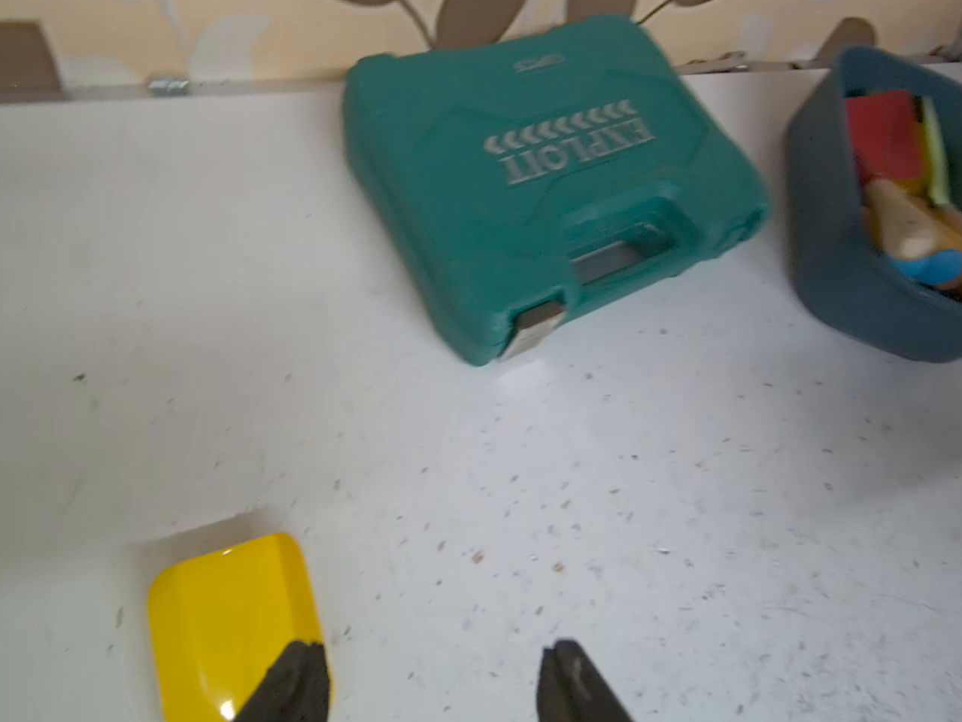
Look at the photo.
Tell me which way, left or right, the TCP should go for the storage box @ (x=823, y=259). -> right
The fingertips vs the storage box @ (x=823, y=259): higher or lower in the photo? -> lower
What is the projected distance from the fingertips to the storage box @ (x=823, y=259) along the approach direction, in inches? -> 11.5
